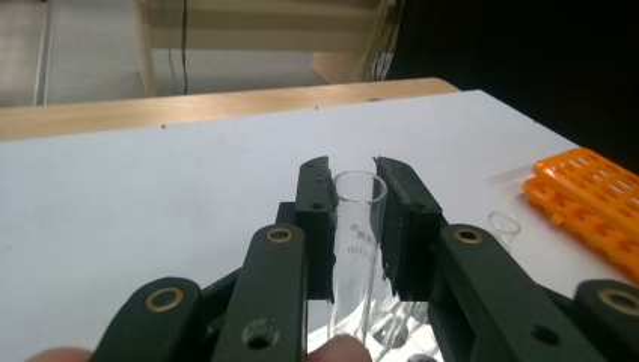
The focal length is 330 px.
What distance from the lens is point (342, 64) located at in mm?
2068

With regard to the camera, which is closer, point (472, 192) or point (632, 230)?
point (632, 230)

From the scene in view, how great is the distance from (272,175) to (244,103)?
0.188 metres

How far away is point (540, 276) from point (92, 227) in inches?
14.78

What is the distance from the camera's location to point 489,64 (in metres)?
1.274

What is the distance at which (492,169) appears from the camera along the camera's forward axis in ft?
1.390

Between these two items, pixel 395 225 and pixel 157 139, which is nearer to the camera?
pixel 395 225

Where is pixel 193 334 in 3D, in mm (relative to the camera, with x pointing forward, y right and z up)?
(56, -22, -26)

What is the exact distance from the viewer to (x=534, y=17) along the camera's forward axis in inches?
43.64

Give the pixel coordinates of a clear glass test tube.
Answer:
(357,227)

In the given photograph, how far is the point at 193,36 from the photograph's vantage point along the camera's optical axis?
55.44 inches

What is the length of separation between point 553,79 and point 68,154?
1.312 meters

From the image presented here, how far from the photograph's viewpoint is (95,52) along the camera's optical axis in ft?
6.536

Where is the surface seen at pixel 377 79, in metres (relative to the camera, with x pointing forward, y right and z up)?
(1.759, 0.312, 0.547)

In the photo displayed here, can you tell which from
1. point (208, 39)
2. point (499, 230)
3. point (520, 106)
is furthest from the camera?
point (208, 39)

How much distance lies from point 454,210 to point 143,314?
336 mm

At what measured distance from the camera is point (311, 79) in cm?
223.3

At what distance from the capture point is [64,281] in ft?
0.675
